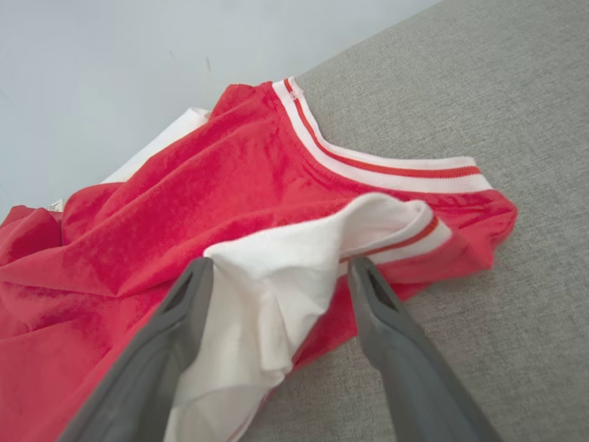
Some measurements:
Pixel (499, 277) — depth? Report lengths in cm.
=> roughly 12.6 cm
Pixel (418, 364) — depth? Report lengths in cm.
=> roughly 7.0 cm
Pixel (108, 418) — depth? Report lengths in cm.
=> roughly 5.8 cm
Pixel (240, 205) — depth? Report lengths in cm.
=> roughly 21.2 cm
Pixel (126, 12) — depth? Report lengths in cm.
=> roughly 43.2 cm
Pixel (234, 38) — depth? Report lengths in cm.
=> roughly 46.1 cm
